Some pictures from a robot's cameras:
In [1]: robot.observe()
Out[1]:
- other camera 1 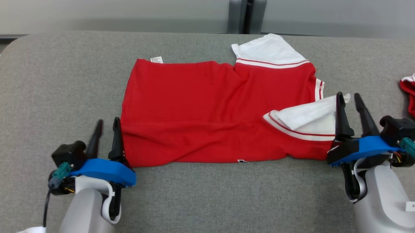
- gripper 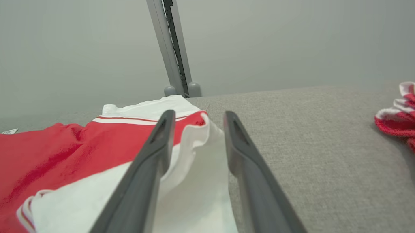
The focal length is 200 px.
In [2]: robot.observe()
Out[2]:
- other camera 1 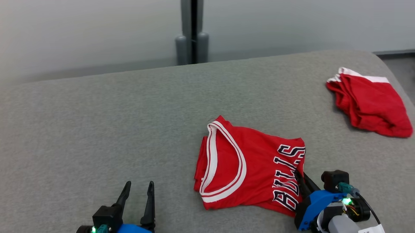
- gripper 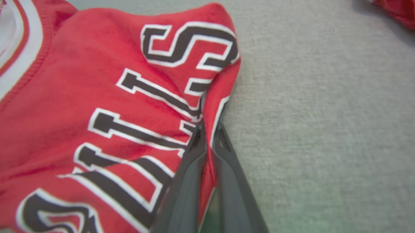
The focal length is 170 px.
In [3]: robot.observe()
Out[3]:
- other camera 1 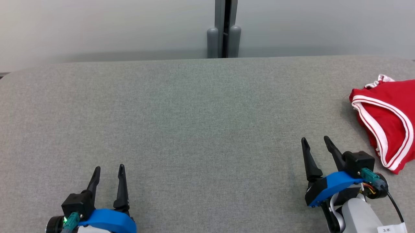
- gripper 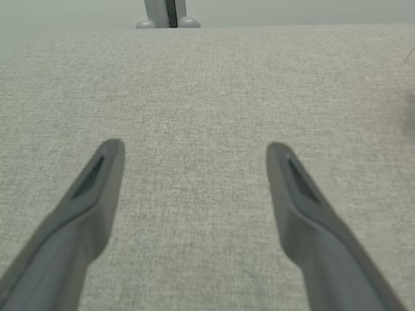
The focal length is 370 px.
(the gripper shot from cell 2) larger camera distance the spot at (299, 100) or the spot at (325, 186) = spot at (299, 100)
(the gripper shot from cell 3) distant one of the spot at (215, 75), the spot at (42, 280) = spot at (215, 75)
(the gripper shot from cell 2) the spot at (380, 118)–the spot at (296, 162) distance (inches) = 2.3
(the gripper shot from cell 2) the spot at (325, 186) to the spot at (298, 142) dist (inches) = 0.9
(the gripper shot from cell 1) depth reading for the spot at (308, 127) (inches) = 8.9
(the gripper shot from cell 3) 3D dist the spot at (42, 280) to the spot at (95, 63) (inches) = 9.7
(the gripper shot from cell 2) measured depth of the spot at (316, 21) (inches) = 5.8
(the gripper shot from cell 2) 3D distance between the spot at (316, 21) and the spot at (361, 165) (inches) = 5.1
